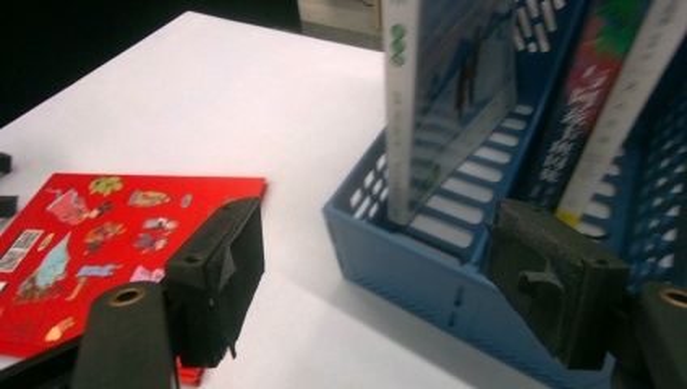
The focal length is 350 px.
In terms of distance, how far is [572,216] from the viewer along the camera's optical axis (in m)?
0.225

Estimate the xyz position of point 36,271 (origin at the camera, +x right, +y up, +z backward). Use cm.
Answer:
(-26.0, -6.5, -29.6)

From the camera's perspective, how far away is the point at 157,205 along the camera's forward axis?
1.059 feet

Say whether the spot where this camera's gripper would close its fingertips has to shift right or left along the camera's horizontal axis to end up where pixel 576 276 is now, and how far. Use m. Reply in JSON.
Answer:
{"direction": "right", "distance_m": 0.035}

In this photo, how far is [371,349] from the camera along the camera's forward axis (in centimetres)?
23.4

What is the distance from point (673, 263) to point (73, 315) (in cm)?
38.2

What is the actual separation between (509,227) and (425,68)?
12.4 cm

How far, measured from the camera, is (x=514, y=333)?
18.1 cm

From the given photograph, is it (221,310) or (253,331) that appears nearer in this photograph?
(221,310)

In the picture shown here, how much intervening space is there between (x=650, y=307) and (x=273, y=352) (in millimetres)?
227

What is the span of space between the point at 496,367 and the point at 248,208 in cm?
20.4

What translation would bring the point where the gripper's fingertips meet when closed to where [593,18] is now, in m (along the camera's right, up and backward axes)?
(0.084, 0.071, -0.016)

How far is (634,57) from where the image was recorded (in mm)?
146

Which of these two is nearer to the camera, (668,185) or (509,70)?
(668,185)

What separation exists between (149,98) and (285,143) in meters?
0.222

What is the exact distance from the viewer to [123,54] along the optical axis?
1.764 feet

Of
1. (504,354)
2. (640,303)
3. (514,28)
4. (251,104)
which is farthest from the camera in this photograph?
(251,104)

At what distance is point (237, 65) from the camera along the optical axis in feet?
1.547

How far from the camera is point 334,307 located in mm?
254

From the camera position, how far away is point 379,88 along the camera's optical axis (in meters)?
0.401

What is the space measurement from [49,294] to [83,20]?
860 millimetres

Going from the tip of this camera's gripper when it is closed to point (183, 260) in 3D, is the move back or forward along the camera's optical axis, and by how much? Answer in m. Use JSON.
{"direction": "back", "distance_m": 0.046}

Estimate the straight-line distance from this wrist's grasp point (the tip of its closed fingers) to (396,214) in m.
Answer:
0.165

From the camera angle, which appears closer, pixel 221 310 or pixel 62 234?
pixel 221 310

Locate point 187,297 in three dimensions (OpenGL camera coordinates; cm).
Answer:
(-2.9, -1.9, -6.6)

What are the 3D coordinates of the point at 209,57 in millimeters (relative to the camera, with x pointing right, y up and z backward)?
(-188, 194, -496)

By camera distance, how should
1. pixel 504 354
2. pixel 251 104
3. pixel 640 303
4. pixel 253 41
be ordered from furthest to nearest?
1. pixel 253 41
2. pixel 251 104
3. pixel 504 354
4. pixel 640 303
